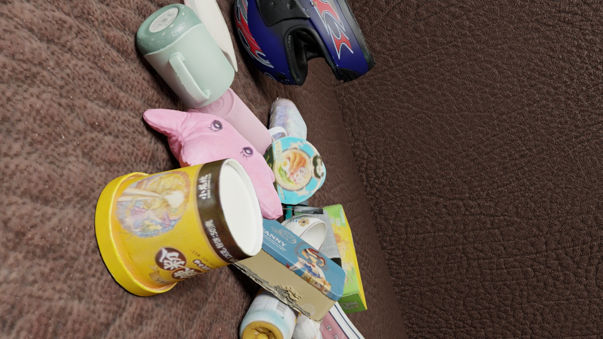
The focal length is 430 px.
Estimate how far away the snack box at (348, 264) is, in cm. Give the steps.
Opposite edges: (332, 205), (354, 312)
Physical size across the view: about 25.3 cm
Size in pixels = sqrt((354 - 332)^2 + (312 - 205)^2) = 109 px
Distance from the camera = focal length * physical size / size in pixels = 430 * 25.3 / 109 = 99.8 cm
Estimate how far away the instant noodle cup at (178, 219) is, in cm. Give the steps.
Opposite edges: (98, 248), (256, 195)
Physical size across the view: about 15.7 cm
Size in pixels = sqrt((256 - 98)^2 + (248 - 195)^2) = 167 px
Distance from the camera = focal length * physical size / size in pixels = 430 * 15.7 / 167 = 40.4 cm
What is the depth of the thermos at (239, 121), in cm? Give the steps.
Opposite edges: (189, 109), (264, 153)
Physical size across the view: about 14.1 cm
Size in pixels = sqrt((264 - 189)^2 + (153 - 109)^2) = 87 px
Distance from the camera = focal length * physical size / size in pixels = 430 * 14.1 / 87 = 69.7 cm
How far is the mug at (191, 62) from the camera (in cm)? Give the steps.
Opposite edges: (152, 13), (221, 95)
Physical size across the view: about 13.3 cm
Size in pixels = sqrt((221 - 152)^2 + (95 - 13)^2) = 107 px
Distance from the camera = focal length * physical size / size in pixels = 430 * 13.3 / 107 = 53.4 cm
